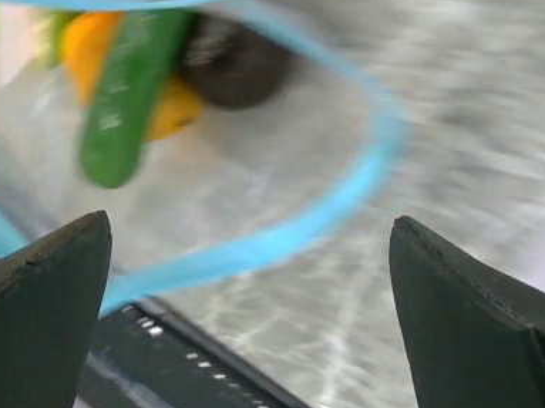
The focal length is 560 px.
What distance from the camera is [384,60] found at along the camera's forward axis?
281 mm

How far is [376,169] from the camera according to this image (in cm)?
29.8

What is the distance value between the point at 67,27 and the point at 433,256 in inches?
9.84

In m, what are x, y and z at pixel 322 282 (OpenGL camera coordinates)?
(0.030, -0.047, -0.344)

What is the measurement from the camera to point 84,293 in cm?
13.4

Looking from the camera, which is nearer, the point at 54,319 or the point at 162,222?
the point at 54,319

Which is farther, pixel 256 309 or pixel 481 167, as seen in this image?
pixel 256 309

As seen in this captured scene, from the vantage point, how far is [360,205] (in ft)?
1.037

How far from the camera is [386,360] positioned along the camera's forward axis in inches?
13.51

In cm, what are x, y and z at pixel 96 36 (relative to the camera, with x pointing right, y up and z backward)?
(-8.9, 8.4, -27.3)

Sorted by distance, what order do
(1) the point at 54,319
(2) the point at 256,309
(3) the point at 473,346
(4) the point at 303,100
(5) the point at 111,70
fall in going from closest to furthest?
(3) the point at 473,346 → (1) the point at 54,319 → (5) the point at 111,70 → (4) the point at 303,100 → (2) the point at 256,309

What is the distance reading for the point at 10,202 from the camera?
45.0cm

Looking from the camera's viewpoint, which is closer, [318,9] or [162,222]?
[318,9]

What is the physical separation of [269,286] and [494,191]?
151 mm

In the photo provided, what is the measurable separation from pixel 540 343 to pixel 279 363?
1.061 feet

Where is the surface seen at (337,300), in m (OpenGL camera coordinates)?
(0.039, -0.058, -0.344)

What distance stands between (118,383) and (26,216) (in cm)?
15.2

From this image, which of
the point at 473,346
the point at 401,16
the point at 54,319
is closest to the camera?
the point at 473,346

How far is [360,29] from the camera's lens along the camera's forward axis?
0.281 meters

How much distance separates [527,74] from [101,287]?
0.695 feet

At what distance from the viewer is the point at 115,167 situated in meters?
0.266

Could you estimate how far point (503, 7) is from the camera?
25.0 cm

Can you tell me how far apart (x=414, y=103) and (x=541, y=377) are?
22.9cm
